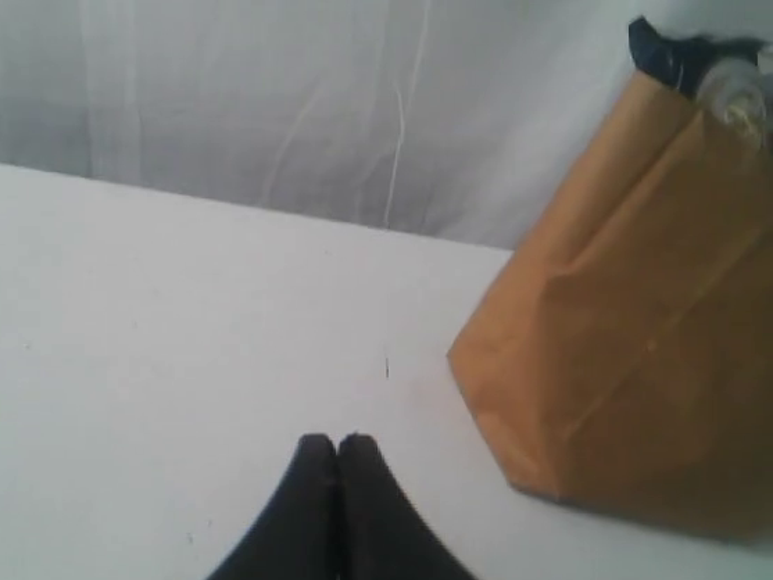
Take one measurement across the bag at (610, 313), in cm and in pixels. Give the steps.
Real size ≈ 25.1 cm
Edge pixels: (610, 115), (610, 512)
Size in pixels = 512 - 115 = 397 px
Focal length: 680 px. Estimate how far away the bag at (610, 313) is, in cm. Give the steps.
Depth = focal length · real size / size in pixels = 680 · 25.1 / 397 = 43.0 cm
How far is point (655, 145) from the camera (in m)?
0.389
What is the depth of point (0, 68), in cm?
78.4
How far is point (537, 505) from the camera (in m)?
0.456
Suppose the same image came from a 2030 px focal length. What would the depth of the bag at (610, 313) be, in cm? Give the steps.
Depth = focal length · real size / size in pixels = 2030 · 25.1 / 397 = 128.3 cm
